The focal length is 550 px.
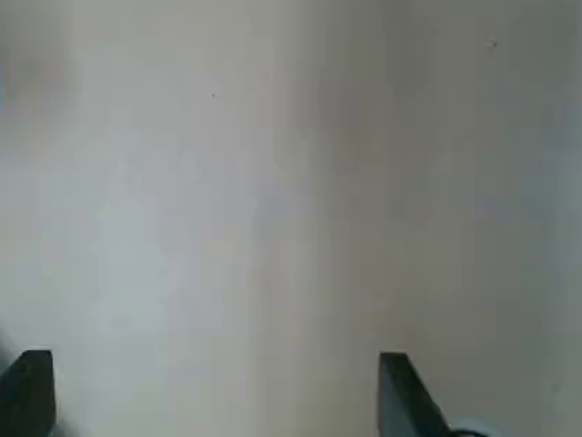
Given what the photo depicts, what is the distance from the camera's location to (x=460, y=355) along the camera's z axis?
2.155 feet

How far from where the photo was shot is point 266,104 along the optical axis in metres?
0.578

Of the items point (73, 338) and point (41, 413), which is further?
point (73, 338)

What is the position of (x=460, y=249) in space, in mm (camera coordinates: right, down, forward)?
(186, 33, 629)

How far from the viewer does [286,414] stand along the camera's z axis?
658 millimetres

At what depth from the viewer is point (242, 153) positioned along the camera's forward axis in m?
0.587

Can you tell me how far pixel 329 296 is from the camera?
0.630 metres

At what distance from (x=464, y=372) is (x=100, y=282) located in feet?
1.402

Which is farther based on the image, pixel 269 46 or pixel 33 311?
pixel 33 311

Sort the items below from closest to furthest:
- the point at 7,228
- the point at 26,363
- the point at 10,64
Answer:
1. the point at 26,363
2. the point at 10,64
3. the point at 7,228

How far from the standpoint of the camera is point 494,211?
622 millimetres

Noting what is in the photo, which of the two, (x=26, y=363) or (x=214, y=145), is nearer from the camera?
(x=26, y=363)

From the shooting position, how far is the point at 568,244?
0.637 m

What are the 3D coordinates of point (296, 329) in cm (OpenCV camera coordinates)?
(0.5, 12.4, 63.6)

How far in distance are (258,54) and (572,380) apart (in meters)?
0.518

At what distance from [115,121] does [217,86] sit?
0.374 ft

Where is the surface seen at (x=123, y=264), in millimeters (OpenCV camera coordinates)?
(-187, 50, 605)

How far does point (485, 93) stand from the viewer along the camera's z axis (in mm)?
593

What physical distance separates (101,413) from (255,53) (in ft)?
1.465

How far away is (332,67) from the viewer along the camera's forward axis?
22.63 inches

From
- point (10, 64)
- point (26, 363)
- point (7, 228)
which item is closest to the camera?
point (26, 363)

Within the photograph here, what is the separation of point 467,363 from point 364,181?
0.806ft

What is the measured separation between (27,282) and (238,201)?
0.254 metres
